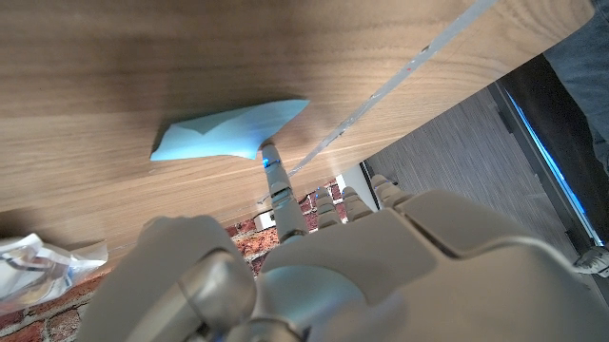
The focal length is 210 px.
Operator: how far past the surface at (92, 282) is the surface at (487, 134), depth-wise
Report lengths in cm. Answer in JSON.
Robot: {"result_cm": 66.5}
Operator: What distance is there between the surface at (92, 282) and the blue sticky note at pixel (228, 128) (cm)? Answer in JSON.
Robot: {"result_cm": 64.3}
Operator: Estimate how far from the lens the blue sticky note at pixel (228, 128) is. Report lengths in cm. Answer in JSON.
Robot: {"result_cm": 12.9}
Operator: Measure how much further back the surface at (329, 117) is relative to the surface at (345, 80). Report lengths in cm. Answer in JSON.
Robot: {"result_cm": 4.4}
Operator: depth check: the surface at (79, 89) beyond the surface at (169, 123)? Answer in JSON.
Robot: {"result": false}
